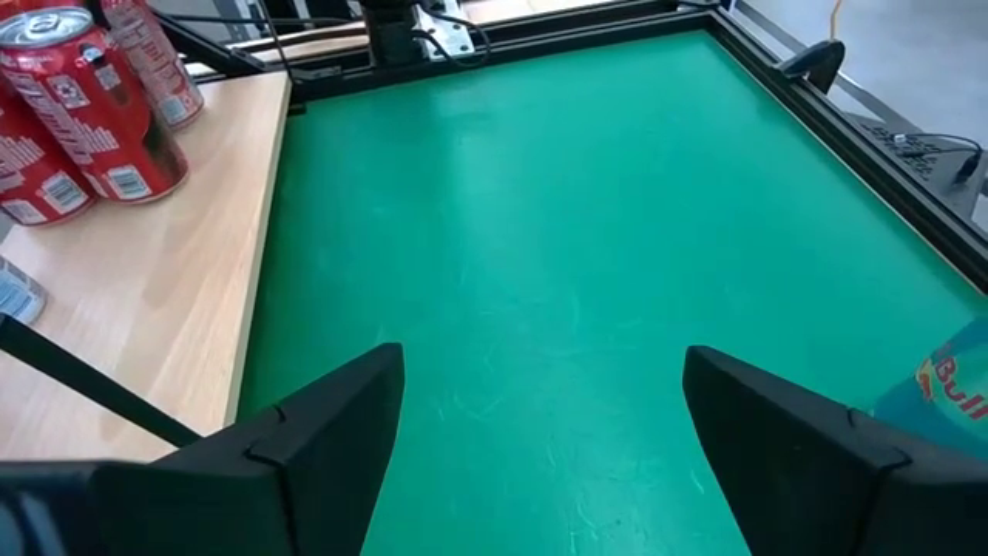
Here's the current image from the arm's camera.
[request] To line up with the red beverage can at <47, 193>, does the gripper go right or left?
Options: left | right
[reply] left
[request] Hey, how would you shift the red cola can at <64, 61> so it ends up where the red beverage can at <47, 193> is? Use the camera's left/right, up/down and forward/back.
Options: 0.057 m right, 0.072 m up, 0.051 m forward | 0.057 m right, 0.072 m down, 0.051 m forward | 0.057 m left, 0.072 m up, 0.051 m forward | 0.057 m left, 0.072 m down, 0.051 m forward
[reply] 0.057 m left, 0.072 m down, 0.051 m forward
